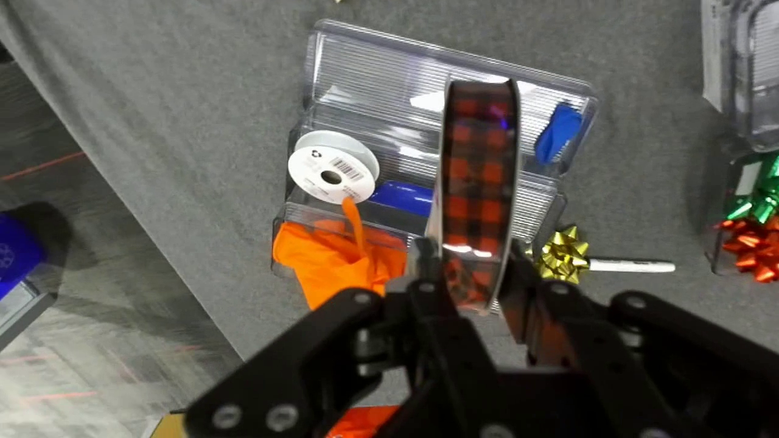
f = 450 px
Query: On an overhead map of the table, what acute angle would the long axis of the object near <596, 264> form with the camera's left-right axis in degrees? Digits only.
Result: 6
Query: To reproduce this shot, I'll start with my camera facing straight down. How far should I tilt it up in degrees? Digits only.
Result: 36
